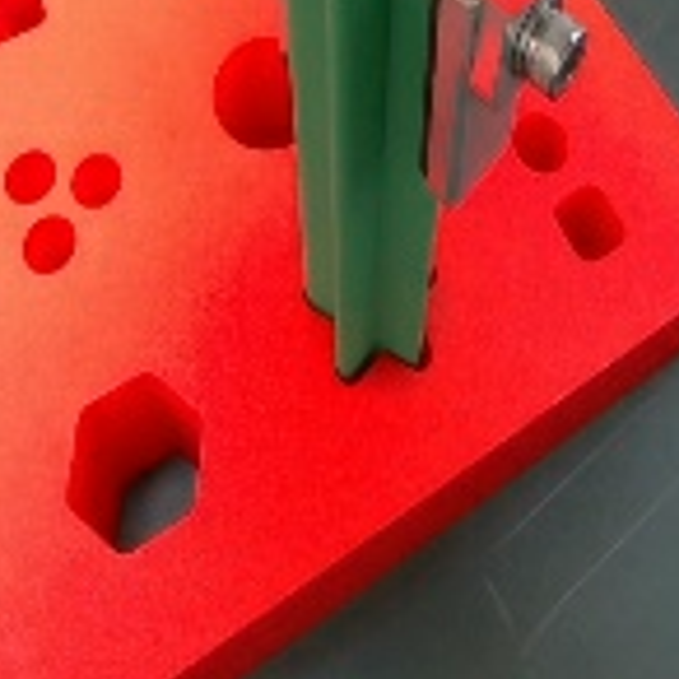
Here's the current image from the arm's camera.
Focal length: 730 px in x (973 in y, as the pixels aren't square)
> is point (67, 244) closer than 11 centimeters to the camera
no
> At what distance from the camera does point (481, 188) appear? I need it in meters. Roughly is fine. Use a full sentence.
The camera sees point (481, 188) at a depth of 0.22 meters.
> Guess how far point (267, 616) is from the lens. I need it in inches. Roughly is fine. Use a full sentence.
From the lens, point (267, 616) is about 7 inches away.
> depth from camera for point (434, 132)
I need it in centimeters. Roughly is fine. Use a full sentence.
The depth of point (434, 132) is 12 centimeters.
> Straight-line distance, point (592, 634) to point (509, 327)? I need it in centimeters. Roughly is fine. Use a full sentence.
As the crow flies, point (592, 634) to point (509, 327) is 8 centimeters.
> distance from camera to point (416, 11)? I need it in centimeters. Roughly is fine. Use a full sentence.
Along the camera's viewing axis, point (416, 11) is 12 centimeters out.
